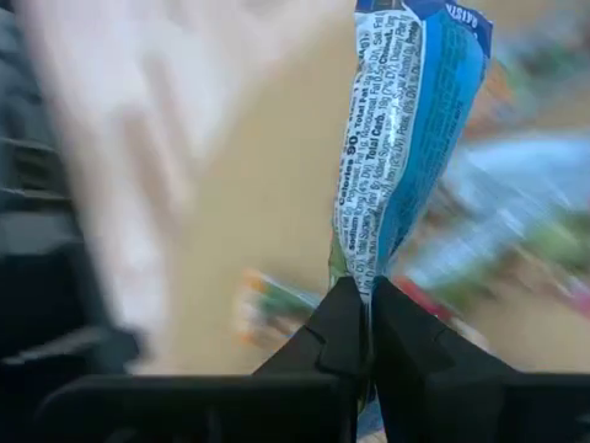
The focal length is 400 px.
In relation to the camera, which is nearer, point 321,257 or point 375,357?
point 375,357

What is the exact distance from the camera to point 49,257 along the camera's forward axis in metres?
0.306

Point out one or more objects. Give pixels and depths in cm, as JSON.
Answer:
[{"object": "blue granola bar", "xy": [405, 135], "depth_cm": 9.0}]

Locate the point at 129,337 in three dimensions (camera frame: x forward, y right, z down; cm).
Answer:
(28.9, -11.7, 8.3)

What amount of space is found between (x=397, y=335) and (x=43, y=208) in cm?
30.8

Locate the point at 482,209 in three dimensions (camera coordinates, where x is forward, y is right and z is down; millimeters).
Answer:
(173, 84, -5)

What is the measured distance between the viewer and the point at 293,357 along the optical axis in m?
0.063

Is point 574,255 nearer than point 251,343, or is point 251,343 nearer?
point 574,255

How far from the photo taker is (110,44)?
311 millimetres

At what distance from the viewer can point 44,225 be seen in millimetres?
304

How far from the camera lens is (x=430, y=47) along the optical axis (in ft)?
0.285

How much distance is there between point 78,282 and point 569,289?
0.319m

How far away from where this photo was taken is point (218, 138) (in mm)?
262

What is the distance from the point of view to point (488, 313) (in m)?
0.188

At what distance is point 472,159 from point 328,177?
78 millimetres

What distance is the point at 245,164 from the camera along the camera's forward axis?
25.1 cm

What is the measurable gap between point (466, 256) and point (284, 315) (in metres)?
0.108

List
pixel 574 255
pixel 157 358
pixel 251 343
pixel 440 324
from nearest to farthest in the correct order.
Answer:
pixel 440 324
pixel 574 255
pixel 251 343
pixel 157 358
